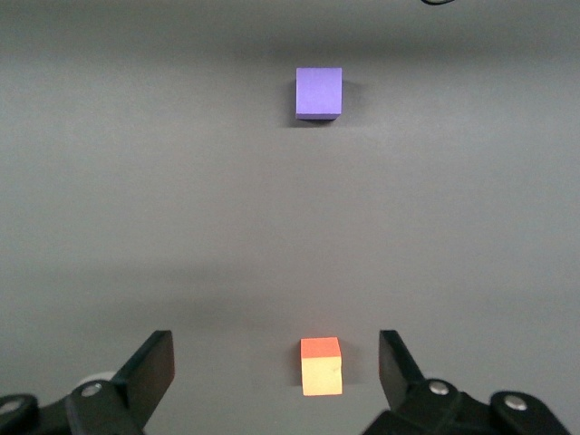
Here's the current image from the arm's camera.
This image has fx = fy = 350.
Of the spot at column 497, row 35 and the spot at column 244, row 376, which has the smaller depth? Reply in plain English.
Going with the spot at column 497, row 35.
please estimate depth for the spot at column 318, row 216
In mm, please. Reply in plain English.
Approximately 552 millimetres.
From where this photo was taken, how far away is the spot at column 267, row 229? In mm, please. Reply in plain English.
556 millimetres, roughly.
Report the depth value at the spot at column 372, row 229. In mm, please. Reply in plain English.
Maybe 555 millimetres.
